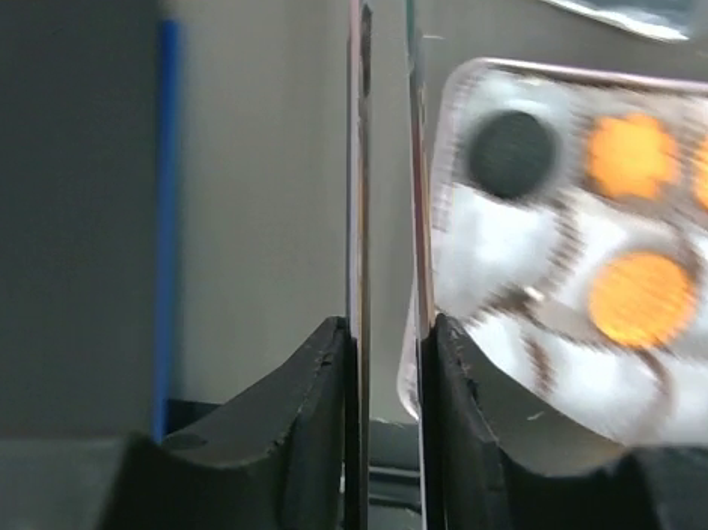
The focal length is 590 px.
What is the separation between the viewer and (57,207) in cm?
38.1

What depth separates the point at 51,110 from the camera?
379 millimetres

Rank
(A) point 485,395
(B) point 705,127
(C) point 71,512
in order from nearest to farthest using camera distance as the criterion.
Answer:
1. (C) point 71,512
2. (A) point 485,395
3. (B) point 705,127

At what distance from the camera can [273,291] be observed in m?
0.37

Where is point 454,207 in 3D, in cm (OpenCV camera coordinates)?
(5.3, -3.0, 30.6)

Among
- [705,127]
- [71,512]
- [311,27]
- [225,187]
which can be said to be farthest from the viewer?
[225,187]

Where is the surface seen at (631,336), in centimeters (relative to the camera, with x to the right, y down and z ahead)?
(13.8, 3.6, 28.4)

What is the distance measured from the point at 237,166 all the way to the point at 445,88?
134 millimetres

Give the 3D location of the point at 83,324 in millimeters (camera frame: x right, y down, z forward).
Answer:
(-170, 37, 381)

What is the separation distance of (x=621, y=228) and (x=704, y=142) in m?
0.06

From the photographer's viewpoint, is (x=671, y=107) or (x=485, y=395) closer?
(x=485, y=395)

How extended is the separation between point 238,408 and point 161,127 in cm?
30.5

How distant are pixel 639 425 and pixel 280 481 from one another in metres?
0.28

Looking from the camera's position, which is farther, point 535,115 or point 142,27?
point 142,27

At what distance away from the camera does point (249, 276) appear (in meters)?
0.37

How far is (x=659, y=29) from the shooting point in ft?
0.97

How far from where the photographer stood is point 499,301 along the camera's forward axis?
30.2 cm

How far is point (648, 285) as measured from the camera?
0.28 metres

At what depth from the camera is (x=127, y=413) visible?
1.230 feet

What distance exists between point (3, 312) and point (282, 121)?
8.84 inches

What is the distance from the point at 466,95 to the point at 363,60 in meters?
0.06

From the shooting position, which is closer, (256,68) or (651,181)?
(651,181)

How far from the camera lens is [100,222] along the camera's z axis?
1.225ft
